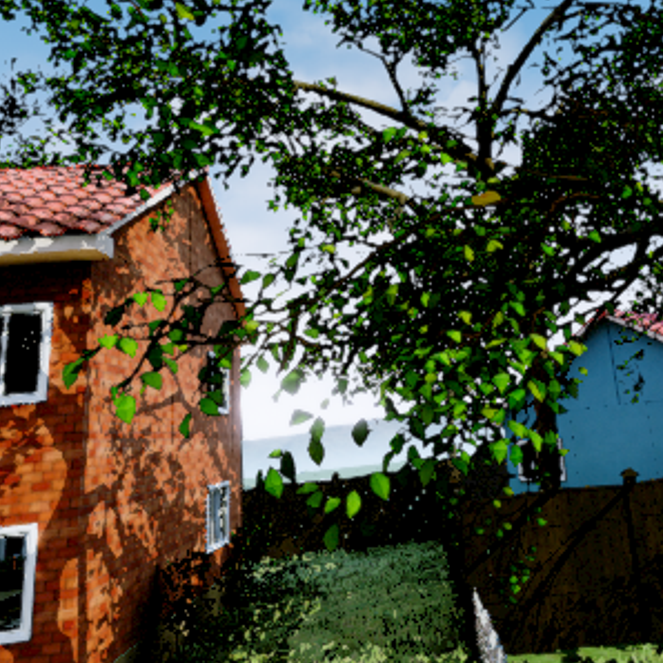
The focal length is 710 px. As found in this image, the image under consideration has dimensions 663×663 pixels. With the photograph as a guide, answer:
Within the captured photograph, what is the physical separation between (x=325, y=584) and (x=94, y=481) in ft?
32.5

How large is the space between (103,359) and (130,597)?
3.85m

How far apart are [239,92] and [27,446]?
5728 mm

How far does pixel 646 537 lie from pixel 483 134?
9.06m

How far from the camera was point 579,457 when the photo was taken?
2437 centimetres

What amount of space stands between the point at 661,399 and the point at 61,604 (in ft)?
58.7

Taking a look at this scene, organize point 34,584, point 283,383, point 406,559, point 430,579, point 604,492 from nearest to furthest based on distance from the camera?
point 283,383, point 34,584, point 604,492, point 430,579, point 406,559

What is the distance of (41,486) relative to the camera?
11.2m

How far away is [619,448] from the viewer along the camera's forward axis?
2317cm

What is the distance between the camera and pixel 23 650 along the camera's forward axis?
10953mm

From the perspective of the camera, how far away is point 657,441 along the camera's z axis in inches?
870

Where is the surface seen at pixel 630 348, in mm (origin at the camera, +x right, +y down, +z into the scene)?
(10138, 584, 22848)

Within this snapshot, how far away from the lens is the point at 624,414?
75.6ft

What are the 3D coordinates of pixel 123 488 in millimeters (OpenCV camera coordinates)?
(-3057, 2321, 12719)

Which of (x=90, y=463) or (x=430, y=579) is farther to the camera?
(x=430, y=579)

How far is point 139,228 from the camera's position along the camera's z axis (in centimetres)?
1360

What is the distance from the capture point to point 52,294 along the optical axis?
1160 cm

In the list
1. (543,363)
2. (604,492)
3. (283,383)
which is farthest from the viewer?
(604,492)

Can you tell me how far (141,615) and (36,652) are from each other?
8.56 ft

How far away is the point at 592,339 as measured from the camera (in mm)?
24002

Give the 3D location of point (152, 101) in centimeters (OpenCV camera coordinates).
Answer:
(-99, -135, 426)

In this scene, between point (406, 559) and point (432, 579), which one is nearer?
point (432, 579)

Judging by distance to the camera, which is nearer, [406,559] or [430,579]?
[430,579]
